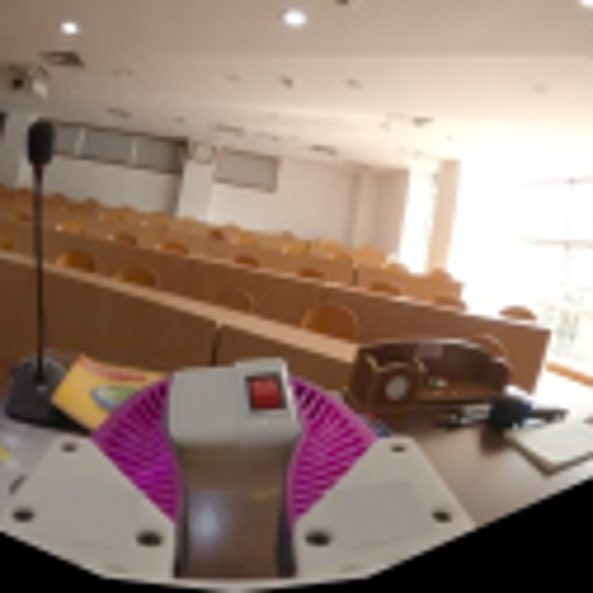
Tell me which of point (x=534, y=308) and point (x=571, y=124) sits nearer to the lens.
Point (x=571, y=124)
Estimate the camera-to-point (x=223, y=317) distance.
2.22 m
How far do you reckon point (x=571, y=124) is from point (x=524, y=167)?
2.14 m
